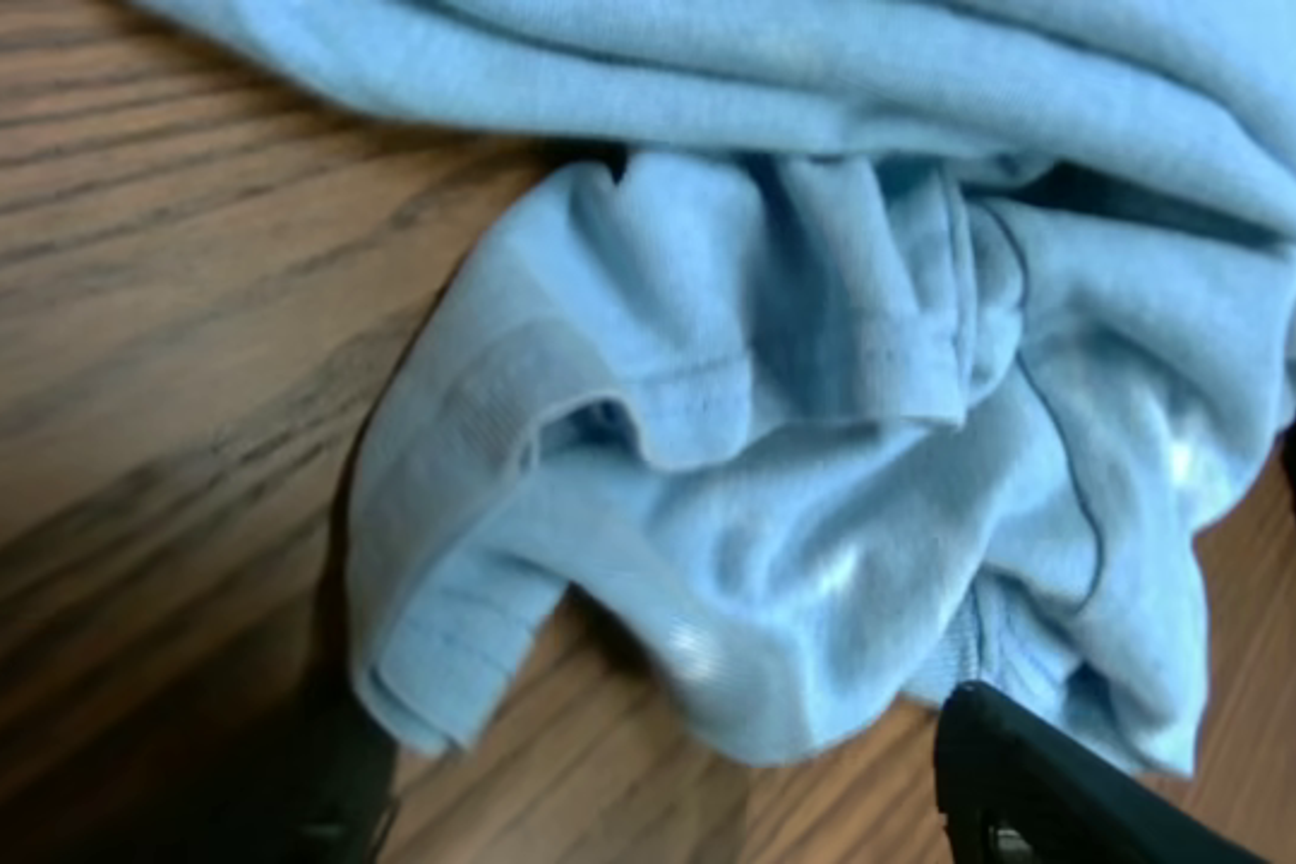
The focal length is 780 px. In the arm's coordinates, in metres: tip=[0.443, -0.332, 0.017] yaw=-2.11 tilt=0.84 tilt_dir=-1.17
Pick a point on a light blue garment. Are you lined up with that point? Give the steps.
Light blue garment: pixel (853, 380)
Spot straight below the gripper: (579, 688)
Error right in the picture ~ 0.026 m
Error up in the picture ~ 0.044 m
Picture right, in the arm's axes = (cos(yaw), sin(yaw)) = (cos(-2.11), sin(-2.11)) = (-0.513, -0.858)
Picture up, in the arm's axes = (-sin(yaw), cos(yaw)) = (0.858, -0.513)
Move = error right * picture right + error up * picture up = 0.026 * (-0.513, -0.858) + 0.044 * (0.858, -0.513) = (0.024, -0.045) m
Target = tip + move = (0.443, -0.332) + (0.024, -0.045) = (0.467, -0.377) m
Distance to move = sqrt(0.024**2 + (-0.045)**2) = 0.051 m
Lined up (within 0.02 m)? 0.051 >= 0.02, so no
